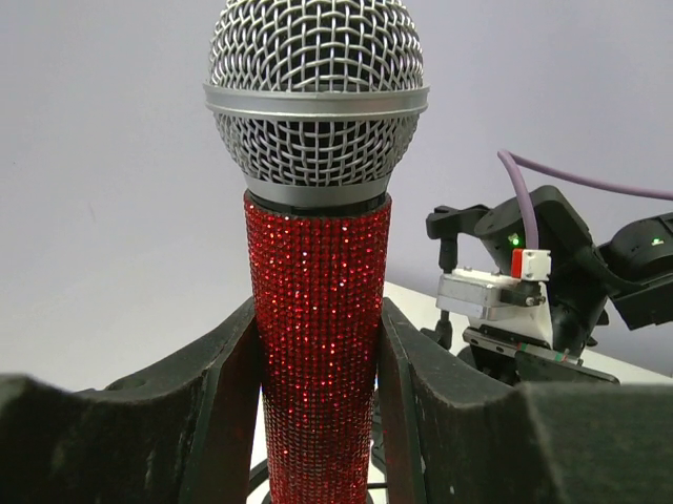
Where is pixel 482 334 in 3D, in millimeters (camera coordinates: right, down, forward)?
(106, 57, 304)

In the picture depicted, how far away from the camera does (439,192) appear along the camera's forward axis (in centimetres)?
82.7

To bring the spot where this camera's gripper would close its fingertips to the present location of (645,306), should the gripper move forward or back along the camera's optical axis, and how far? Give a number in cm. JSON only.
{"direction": "forward", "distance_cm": 14.6}

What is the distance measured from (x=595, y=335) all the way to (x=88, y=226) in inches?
32.81

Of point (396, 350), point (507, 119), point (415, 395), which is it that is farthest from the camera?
point (507, 119)

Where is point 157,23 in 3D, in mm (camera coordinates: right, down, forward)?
(-236, -303, 528)

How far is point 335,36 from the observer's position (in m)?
0.077

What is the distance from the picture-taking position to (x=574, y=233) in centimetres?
30.8

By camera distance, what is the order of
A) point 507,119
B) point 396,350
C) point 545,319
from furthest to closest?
point 507,119 → point 545,319 → point 396,350

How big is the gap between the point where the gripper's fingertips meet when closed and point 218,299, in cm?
62.1

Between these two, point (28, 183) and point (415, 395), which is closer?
point (415, 395)

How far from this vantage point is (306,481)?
13.5 cm

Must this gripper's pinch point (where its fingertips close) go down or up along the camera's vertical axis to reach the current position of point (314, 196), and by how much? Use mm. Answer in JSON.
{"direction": "up", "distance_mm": 32}

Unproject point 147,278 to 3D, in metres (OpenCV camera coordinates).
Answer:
(-0.285, 0.032, 0.609)

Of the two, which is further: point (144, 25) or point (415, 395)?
point (144, 25)

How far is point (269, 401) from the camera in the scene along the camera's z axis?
129mm

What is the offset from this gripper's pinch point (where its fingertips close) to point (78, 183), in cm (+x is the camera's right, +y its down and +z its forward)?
(-31.5, -11.0, 35.3)

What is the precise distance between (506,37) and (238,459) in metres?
0.740

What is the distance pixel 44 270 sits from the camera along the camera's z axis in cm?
49.6

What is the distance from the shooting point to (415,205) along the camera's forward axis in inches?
34.27

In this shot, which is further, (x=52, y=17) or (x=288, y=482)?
(x=52, y=17)

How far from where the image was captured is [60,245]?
50.3cm

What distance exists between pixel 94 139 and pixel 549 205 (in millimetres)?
513

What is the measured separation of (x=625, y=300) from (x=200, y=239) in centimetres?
57.5

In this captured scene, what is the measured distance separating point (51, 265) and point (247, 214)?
0.515 m

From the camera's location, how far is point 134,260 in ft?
1.923

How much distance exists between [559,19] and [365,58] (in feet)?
2.250
